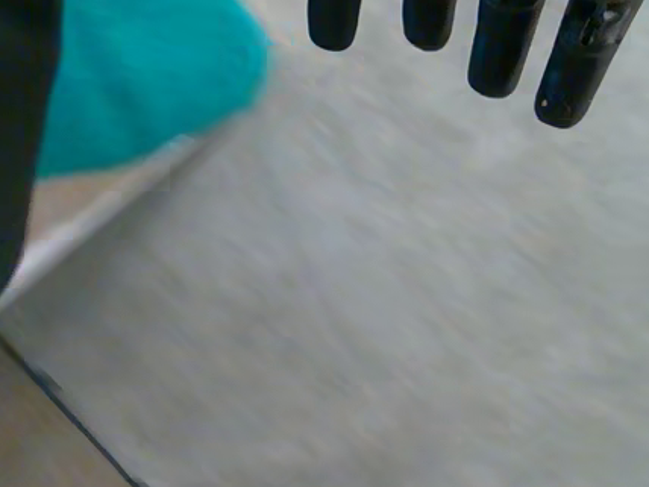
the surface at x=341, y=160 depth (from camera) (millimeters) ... 645
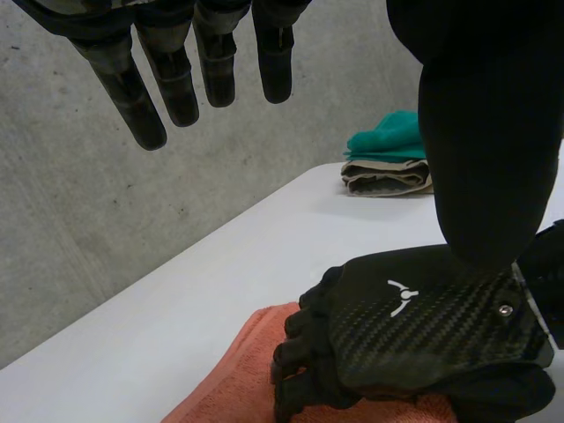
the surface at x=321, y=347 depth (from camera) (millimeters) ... 193
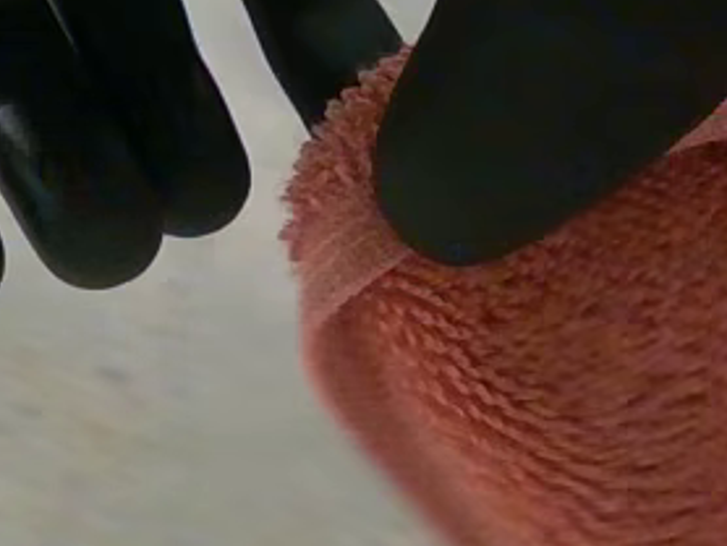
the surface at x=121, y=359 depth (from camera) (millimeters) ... 615
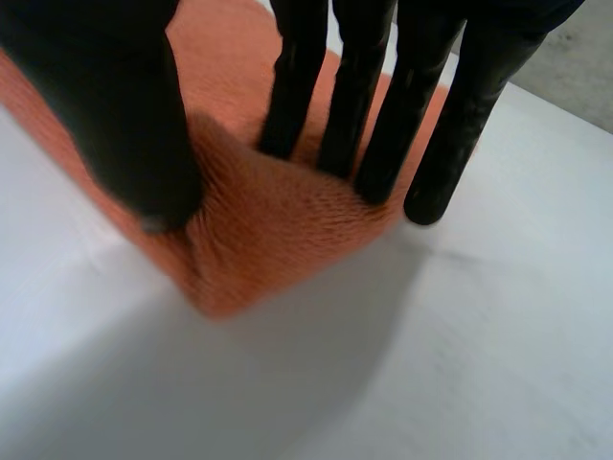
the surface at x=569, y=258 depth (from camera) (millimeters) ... 207
